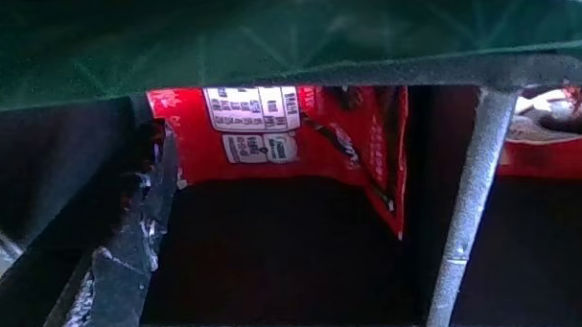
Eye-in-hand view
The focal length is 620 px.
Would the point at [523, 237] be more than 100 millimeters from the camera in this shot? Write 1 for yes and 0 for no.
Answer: 1
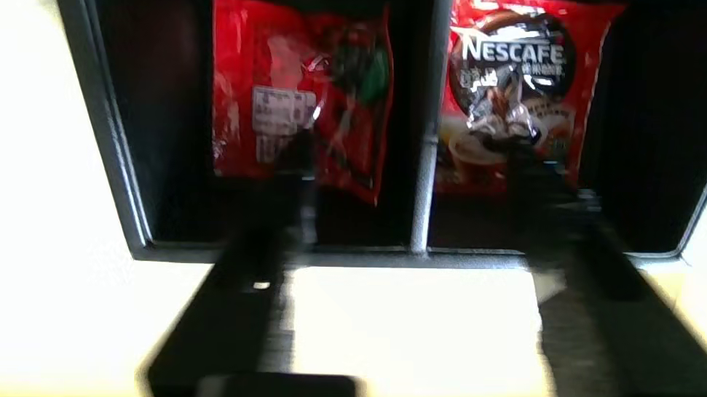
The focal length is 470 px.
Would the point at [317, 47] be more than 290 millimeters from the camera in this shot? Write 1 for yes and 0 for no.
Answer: 0
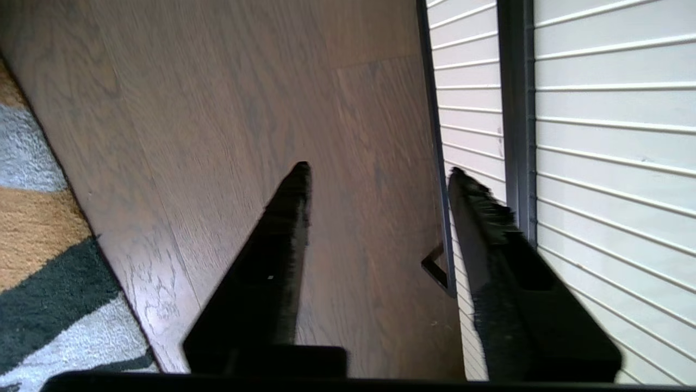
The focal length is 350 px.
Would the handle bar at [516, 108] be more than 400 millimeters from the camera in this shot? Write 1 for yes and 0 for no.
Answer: 0
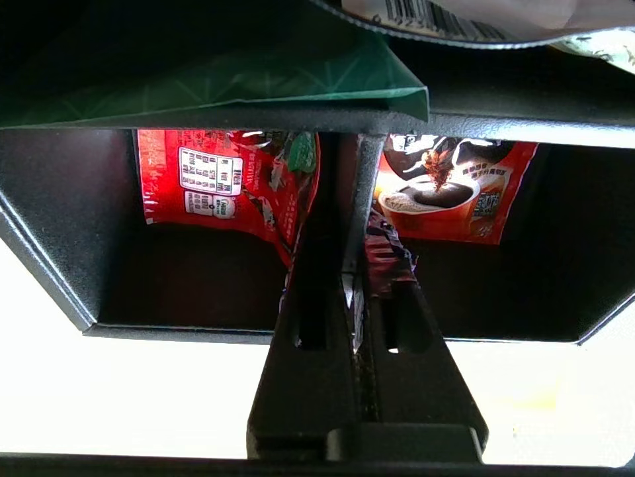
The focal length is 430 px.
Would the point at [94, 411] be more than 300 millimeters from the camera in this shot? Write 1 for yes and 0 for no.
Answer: 1
